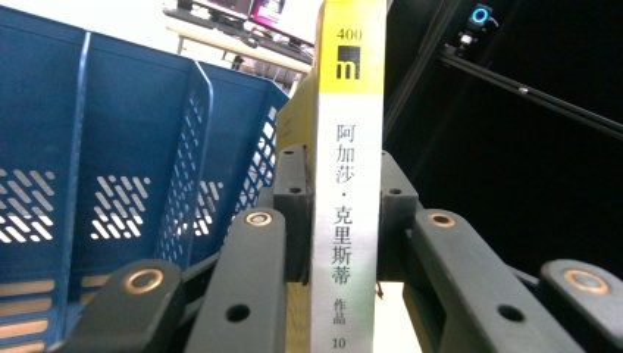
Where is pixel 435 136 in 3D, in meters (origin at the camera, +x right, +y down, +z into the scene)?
(0.614, -0.194, 1.550)

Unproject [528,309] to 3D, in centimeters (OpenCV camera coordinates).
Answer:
(3.5, 2.1, 5.1)

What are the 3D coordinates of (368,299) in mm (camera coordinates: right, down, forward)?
(15, 32, 82)

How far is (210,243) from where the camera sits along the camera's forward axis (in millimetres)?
428

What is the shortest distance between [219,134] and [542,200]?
1281 mm

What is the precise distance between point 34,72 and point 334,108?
285 millimetres

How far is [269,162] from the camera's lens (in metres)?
0.329

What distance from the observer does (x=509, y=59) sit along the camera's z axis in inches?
50.83

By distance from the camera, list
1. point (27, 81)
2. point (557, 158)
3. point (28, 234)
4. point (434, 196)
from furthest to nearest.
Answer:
point (434, 196) > point (557, 158) > point (28, 234) > point (27, 81)

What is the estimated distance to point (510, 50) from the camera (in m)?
1.290

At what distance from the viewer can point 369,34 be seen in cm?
7.9

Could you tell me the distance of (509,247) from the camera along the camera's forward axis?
1274mm

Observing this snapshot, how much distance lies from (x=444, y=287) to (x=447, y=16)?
158.3 centimetres

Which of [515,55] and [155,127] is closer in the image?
[155,127]

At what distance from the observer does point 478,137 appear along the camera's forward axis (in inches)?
54.39

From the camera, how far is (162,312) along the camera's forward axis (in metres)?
0.052

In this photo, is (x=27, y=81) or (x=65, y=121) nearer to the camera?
(x=27, y=81)

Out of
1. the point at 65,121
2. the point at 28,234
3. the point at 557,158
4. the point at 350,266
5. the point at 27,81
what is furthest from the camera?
the point at 557,158

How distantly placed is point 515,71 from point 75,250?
151.0cm

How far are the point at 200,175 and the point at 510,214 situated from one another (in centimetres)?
136.4

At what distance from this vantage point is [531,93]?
1.159m

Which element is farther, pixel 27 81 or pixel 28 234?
pixel 28 234
